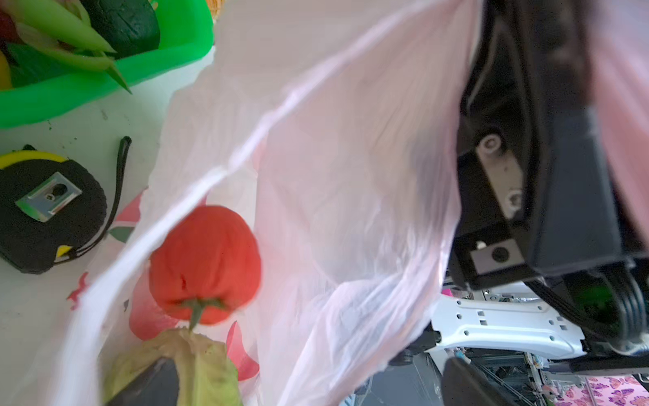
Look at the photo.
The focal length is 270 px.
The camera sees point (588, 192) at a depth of 0.06m.
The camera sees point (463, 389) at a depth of 0.08m.
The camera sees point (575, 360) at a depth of 0.34m.
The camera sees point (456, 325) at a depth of 0.32m.
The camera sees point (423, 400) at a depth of 0.58m.
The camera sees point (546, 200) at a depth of 0.07m.
